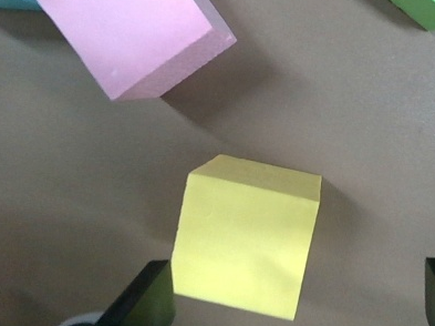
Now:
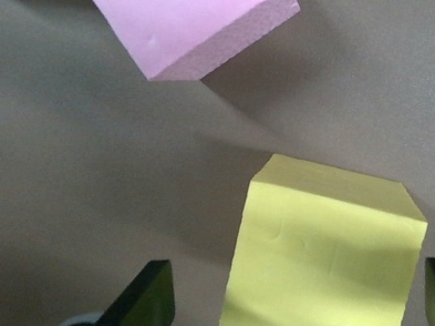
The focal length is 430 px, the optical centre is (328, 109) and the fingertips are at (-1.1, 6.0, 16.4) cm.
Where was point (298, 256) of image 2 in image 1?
[225, 229]
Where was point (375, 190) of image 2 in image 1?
[293, 180]
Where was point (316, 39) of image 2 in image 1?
[251, 63]
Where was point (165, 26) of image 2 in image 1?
[123, 61]
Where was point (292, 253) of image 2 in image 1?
[221, 226]
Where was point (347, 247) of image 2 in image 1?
[260, 222]
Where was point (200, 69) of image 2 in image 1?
[157, 89]
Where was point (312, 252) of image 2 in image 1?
[235, 225]
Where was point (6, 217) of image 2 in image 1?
[6, 209]
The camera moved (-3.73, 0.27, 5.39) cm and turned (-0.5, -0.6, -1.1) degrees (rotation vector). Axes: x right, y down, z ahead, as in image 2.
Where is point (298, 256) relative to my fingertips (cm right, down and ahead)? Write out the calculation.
Match in image 1: (225, 229)
Lens distortion: small
With the camera's turn undone = (225, 229) rotated by (0.5, 0.6, 1.1) degrees = (228, 223)
Parallax in x = 228 − 298 = -70 px
Pixels from centre = 228 − 328 = -100 px
Depth = (focal length × move right − pixels from centre × move ahead) / parallax = (430 × (-3.73) − (-100) × 5.39) / (-70) = (-1603.9 − (-539)) / (-70) = -1064.9 / (-70) = 15.2 cm
Right of the camera = (x − centre x) × depth / focal length = (298 − 328) × 15.2 / 430 = -1.1 cm
Down from the camera = (y − centre y) × depth / focal length = (256 − 109) × 15.2 / 430 = 5.2 cm
Offset = (right, down, depth) − fingertips = (-1.1, 5.2, 15.2) − (-1.1, 6.0, 16.4) = (0.0, -0.8, -1.2) cm
If I closed now, would that point be between the fingertips? yes
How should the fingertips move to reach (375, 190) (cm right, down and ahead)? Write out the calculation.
Match in image 1: (293, 180)
Lens distortion: small
With the camera's turn undone = (293, 180) rotated by (0.5, 0.6, 1.1) degrees = (296, 175)
Parallax in x = 296 − 375 = -79 px
Pixels from centre = 296 − 328 = -32 px
Depth = (focal length × move right − pixels from centre × move ahead) / parallax = (430 × (-3.73) − (-32) × 5.39) / (-79) = (-1603.9 − (-172.48)) / (-79) = -1431.42 / (-79) = 18.1 cm
Right of the camera = (x − centre x) × depth / focal length = (375 − 328) × 18.1 / 430 = 2.0 cm
Down from the camera = (y − centre y) × depth / focal length = (190 − 109) × 18.1 / 430 = 3.4 cm
Offset = (right, down, depth) − fingertips = (2.0, 3.4, 18.1) − (-1.1, 6.0, 16.4) = (3.1, -2.6, 1.7) cm
If I closed now, would that point be between the fingertips? no
